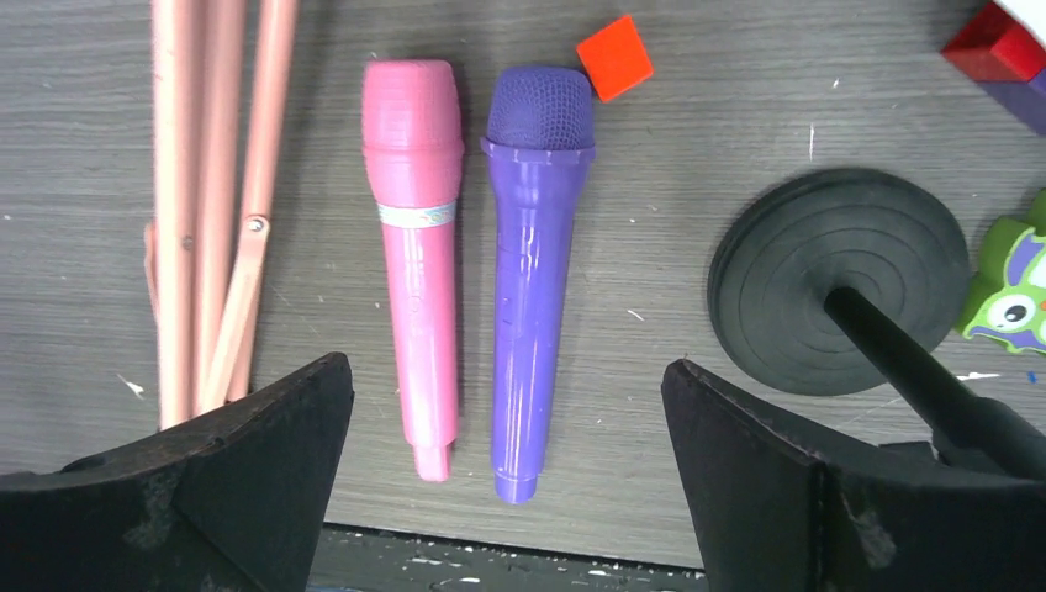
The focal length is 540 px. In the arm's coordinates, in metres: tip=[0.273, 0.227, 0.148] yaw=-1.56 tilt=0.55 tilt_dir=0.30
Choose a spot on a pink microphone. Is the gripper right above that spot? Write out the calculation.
Pink microphone: at (412, 111)
Going straight down, the gripper lands at: (547, 266)
Gap right in the image ~ -0.056 m
Gap up in the image ~ 0.068 m
Image right, in the arm's axes = (cos(yaw), sin(yaw)) = (cos(-1.56), sin(-1.56)) = (0.011, -1.000)
Image up, in the arm's axes = (-sin(yaw), cos(yaw)) = (1.000, 0.011)
Move = gap right * image right + gap up * image up = -0.056 * (0.011, -1.000) + 0.068 * (1.000, 0.011) = (0.067, 0.057) m
Target = tip + move = (0.273, 0.227) + (0.067, 0.057) = (0.340, 0.284) m
Length of the move = sqrt(0.067**2 + 0.057**2) = 0.088 m
Lined up (within 0.02 m)? 0.088 >= 0.02, so no
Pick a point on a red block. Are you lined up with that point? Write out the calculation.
Red block: at (993, 49)
Going straight down, the gripper lands at: (547, 266)
Gap right in the image ~ 0.159 m
Gap up in the image ~ 0.087 m
Image right, in the arm's axes = (cos(yaw), sin(yaw)) = (cos(-1.56), sin(-1.56)) = (0.011, -1.000)
Image up, in the arm's axes = (-sin(yaw), cos(yaw)) = (1.000, 0.011)
Move = gap right * image right + gap up * image up = 0.159 * (0.011, -1.000) + 0.087 * (1.000, 0.011) = (0.089, -0.158) m
Target = tip + move = (0.273, 0.227) + (0.089, -0.158) = (0.362, 0.069) m
Length of the move = sqrt(0.089**2 + (-0.158)**2) = 0.181 m
Lined up (within 0.02 m)? 0.181 >= 0.02, so no
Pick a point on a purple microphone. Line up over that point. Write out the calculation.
Purple microphone: at (539, 142)
Going straight down, the gripper lands at: (547, 266)
Gap right in the image ~ -0.002 m
Gap up in the image ~ 0.055 m
Image right, in the arm's axes = (cos(yaw), sin(yaw)) = (cos(-1.56), sin(-1.56)) = (0.011, -1.000)
Image up, in the arm's axes = (-sin(yaw), cos(yaw)) = (1.000, 0.011)
Move = gap right * image right + gap up * image up = -0.002 * (0.011, -1.000) + 0.055 * (1.000, 0.011) = (0.055, 0.003) m
Target = tip + move = (0.273, 0.227) + (0.055, 0.003) = (0.328, 0.230) m
Length of the move = sqrt(0.055**2 + 0.003**2) = 0.055 m
Lined up already (within 0.02 m)? 0.055 >= 0.02, so no
